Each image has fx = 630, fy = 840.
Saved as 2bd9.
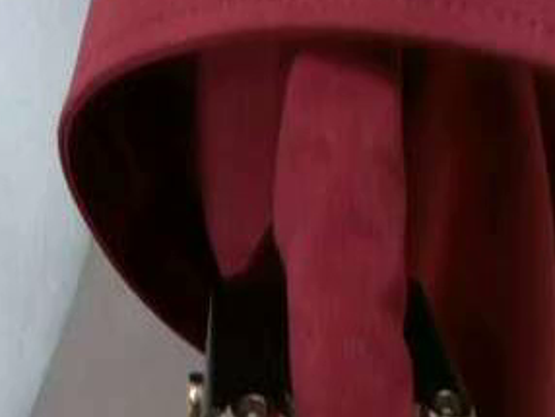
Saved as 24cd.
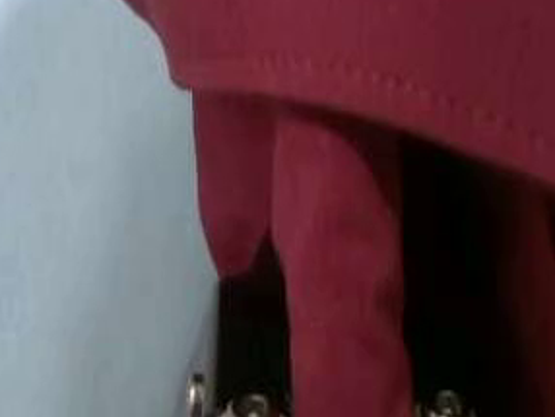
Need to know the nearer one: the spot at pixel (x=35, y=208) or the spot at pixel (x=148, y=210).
The spot at pixel (x=35, y=208).
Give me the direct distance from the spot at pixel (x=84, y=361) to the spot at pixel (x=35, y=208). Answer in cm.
11.6 centimeters.
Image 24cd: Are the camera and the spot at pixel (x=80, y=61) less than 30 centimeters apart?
No.
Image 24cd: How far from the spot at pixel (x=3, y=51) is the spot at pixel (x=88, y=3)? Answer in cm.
10.5 centimeters.
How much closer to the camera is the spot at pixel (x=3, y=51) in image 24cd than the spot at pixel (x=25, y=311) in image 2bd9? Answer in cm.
10.6 centimeters.
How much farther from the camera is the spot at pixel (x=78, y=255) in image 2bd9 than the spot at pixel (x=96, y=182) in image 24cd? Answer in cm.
11.6 centimeters.
